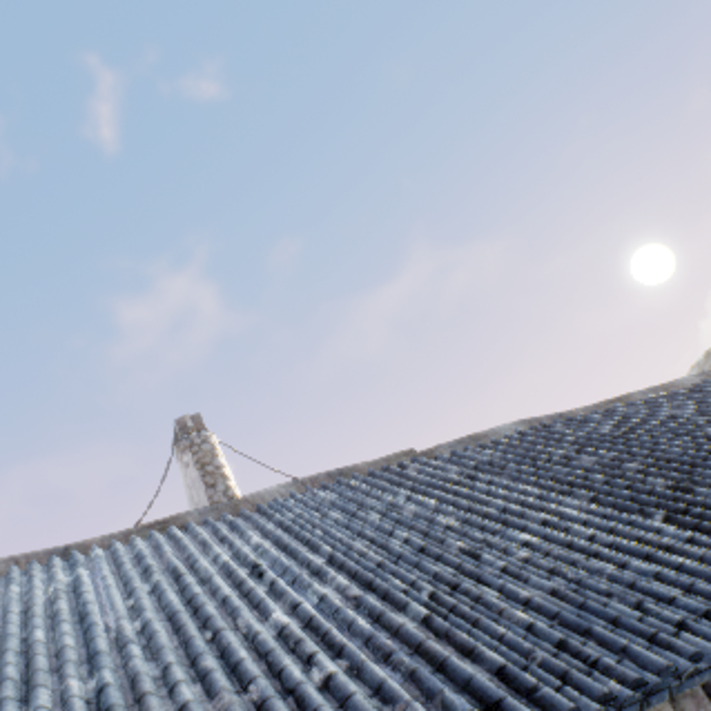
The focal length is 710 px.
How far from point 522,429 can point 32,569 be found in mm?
5626

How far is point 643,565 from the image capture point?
177 inches

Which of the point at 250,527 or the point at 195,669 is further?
the point at 250,527

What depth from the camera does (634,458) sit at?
684 centimetres

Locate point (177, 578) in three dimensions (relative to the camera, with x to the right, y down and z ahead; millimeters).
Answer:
(-1442, 1823, 5480)

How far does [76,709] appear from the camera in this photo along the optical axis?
3648mm

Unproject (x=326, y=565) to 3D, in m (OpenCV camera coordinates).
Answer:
(-0.25, 1.67, 5.43)

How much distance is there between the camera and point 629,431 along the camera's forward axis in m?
7.83

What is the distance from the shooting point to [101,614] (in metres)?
5.05

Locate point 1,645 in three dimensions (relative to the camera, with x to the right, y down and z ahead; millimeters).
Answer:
(-2506, 2076, 4692)

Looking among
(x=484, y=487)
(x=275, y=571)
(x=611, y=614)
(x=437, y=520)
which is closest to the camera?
(x=611, y=614)

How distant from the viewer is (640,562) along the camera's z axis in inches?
182

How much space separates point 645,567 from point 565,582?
19.1 inches

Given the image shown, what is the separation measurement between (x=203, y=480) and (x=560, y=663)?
808cm

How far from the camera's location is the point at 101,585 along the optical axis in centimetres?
556

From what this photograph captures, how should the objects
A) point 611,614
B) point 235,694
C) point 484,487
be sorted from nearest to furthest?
point 235,694, point 611,614, point 484,487

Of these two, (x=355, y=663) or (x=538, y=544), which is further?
(x=538, y=544)

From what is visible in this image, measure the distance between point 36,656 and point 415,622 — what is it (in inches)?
96.3

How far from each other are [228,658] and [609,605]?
222cm

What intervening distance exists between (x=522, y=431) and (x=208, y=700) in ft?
18.5

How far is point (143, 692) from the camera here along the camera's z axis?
3.75 meters

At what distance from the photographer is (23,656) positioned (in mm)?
4490

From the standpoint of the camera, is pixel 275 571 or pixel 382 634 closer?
pixel 382 634
